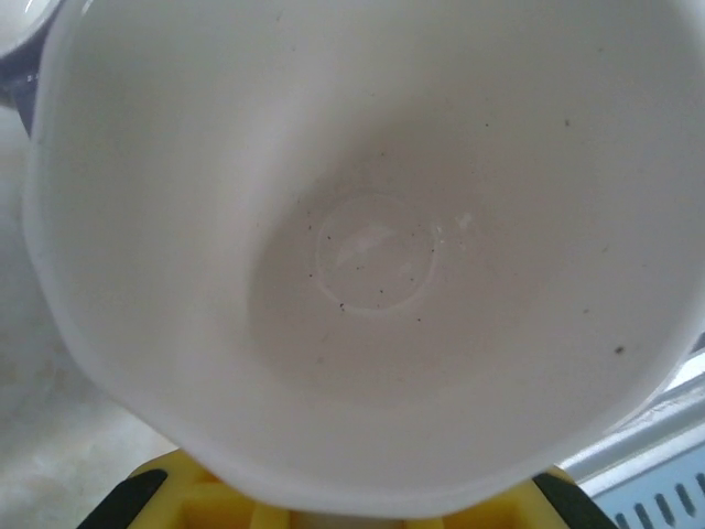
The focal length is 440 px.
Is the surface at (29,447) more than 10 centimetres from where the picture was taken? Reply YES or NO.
YES
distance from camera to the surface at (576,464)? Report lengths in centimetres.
21.2 centimetres
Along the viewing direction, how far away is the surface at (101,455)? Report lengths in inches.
8.5 inches
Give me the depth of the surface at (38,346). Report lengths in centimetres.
21.3 centimetres
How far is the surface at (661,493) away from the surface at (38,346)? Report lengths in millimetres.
318 millimetres
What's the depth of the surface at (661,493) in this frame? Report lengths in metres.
0.213 metres
